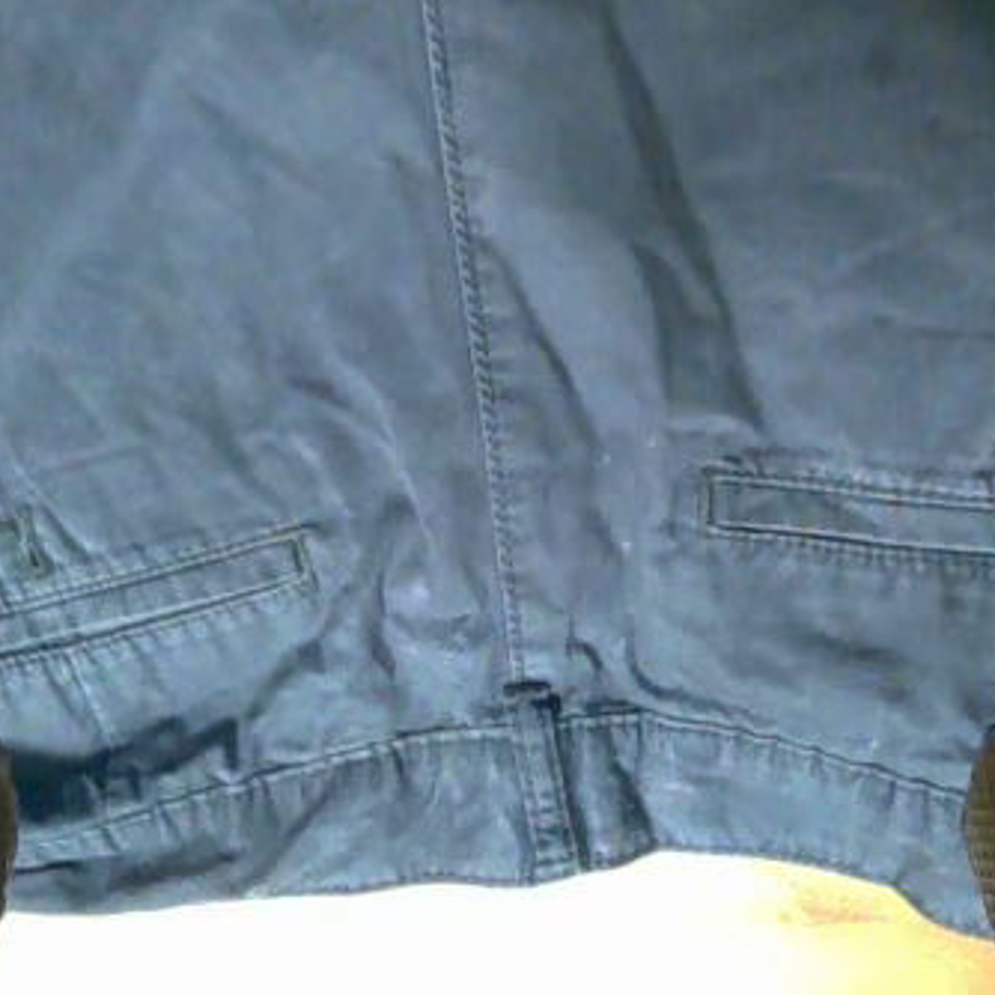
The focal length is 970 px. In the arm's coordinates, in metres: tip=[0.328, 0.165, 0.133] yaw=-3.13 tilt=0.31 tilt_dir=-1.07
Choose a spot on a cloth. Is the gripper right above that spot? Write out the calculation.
Cloth: at (302, 355)
Going straight down, the gripper lands at: (572, 506)
Error right in the image ~ -0.068 m
Error up in the image ~ 0.036 m
Image right, in the arm's axes = (cos(yaw), sin(yaw)) = (cos(-3.13), sin(-3.13)) = (-1.000, -0.012)
Image up, in the arm's axes = (-sin(yaw), cos(yaw)) = (0.012, -1.000)
Move = error right * image right + error up * image up = -0.068 * (-1.000, -0.012) + 0.036 * (0.012, -1.000) = (0.068, -0.035) m
Target = tip + move = (0.328, 0.165) + (0.068, -0.035) = (0.396, 0.130) m
Distance to move = sqrt(0.068**2 + (-0.035)**2) = 0.076 m
Lined up (within 0.02 m)? 0.076 >= 0.02, so no
